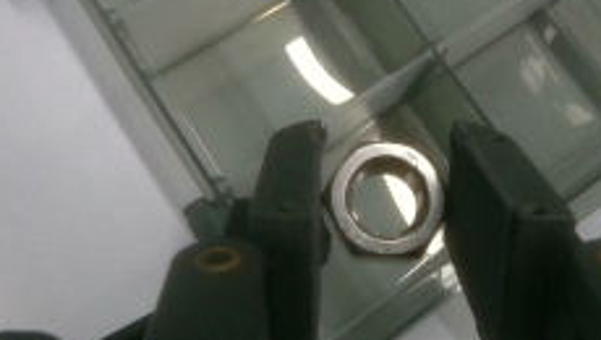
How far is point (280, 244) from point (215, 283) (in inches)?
0.45

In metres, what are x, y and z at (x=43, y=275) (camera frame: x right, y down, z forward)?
(-0.072, 0.030, 0.167)

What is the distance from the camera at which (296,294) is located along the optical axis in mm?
74

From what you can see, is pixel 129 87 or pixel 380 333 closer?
pixel 380 333

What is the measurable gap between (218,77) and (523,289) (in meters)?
0.12

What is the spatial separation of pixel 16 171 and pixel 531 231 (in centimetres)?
15.1

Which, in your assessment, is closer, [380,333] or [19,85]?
[380,333]

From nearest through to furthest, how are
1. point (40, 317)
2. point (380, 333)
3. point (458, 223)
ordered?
1. point (458, 223)
2. point (380, 333)
3. point (40, 317)

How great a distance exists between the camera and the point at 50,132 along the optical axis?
173 millimetres

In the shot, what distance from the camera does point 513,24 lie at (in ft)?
0.58

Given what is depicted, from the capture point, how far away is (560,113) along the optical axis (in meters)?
0.18

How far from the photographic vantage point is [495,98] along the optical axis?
180 mm

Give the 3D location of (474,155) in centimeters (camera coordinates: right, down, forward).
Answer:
(2.7, -0.2, 8.5)

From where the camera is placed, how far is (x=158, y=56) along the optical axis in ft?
0.54

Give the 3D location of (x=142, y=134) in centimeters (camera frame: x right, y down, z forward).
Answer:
(-4.7, -1.1, 17.4)

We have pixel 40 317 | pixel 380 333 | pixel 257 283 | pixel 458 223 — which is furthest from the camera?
pixel 40 317

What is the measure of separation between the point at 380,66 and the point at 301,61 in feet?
0.08

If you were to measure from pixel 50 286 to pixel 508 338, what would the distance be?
13.4 centimetres

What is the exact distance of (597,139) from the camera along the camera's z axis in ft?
0.58

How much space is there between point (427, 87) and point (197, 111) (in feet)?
0.23

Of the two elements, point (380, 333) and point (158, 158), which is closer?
point (380, 333)

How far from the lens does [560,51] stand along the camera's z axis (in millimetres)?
183

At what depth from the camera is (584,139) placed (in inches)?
7.04
